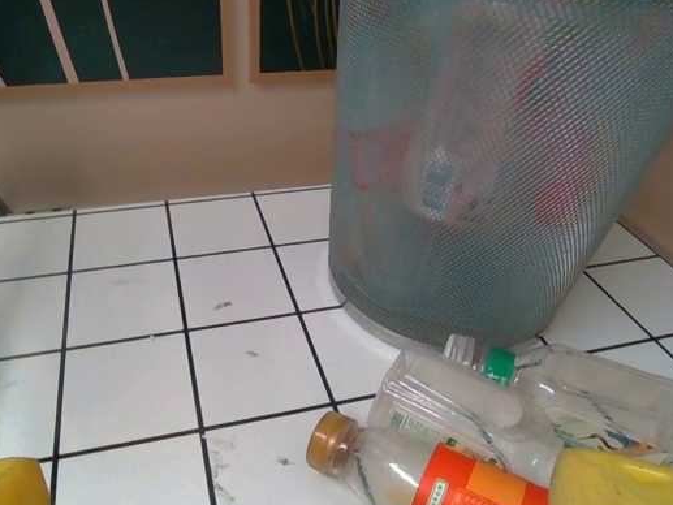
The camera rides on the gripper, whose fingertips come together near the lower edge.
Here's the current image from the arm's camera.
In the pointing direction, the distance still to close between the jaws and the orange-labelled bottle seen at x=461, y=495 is 13.1 cm.
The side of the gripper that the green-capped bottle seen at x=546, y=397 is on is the right.
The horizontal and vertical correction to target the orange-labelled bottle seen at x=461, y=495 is 9.3 cm right and 14.9 cm down.
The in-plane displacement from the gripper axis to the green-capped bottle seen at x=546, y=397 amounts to 17.5 cm right and 14.7 cm down.
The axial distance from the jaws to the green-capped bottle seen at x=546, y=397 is 21.2 cm.
